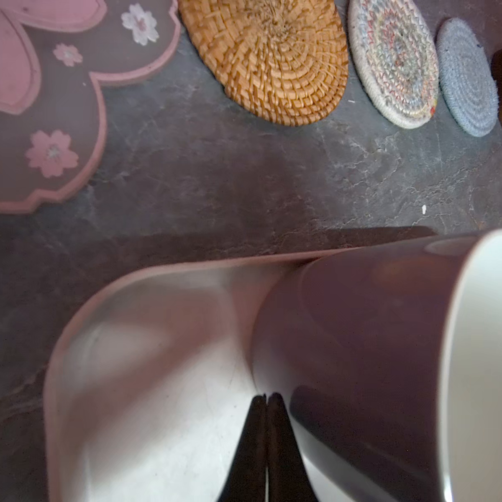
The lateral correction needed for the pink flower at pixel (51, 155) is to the left.
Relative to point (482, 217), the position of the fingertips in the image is lower.
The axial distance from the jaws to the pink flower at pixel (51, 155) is 41 millimeters.
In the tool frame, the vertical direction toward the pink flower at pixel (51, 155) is up.
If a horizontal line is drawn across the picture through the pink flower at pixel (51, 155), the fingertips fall below it.
